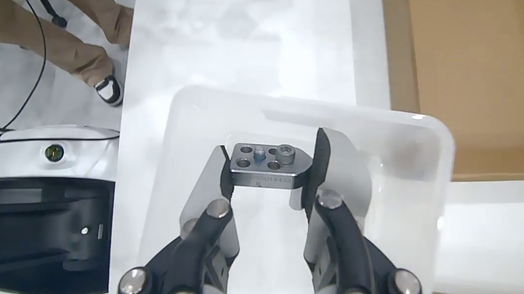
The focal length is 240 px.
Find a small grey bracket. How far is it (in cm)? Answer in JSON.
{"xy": [269, 170], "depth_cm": 11.3}
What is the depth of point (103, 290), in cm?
55.0
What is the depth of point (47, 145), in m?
0.537
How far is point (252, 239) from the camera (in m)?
0.249
